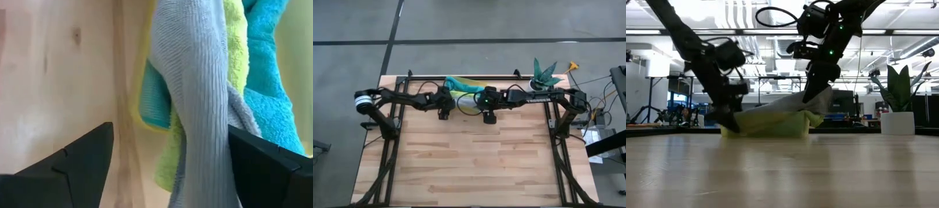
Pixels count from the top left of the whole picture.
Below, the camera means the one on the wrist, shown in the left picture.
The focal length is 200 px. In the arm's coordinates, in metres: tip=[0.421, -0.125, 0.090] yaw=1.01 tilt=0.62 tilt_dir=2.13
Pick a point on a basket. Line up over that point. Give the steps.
Basket: at (309, 79)
Spot straight below the gripper: (132, 132)
Offset right in the picture ≈ 0.182 m
Offset up in the picture ≈ 0.058 m
Picture right, in the arm's axes = (cos(yaw), sin(yaw)) = (cos(1.01), sin(1.01)) = (0.532, 0.847)
Picture up, in the arm's axes = (-sin(yaw), cos(yaw)) = (-0.847, 0.532)
Move = offset right × picture right + offset up × picture up = 0.182 × (0.532, 0.847) + 0.058 × (-0.847, 0.532) = (0.048, 0.185) m
New position = tip + move = (0.421, -0.125) + (0.048, 0.185) = (0.469, 0.060) m
Length of the move = √(0.048² + 0.185²) = 0.191 m
Lined up to begin with (within 0.02 m)? 0.191 ≥ 0.02, so no
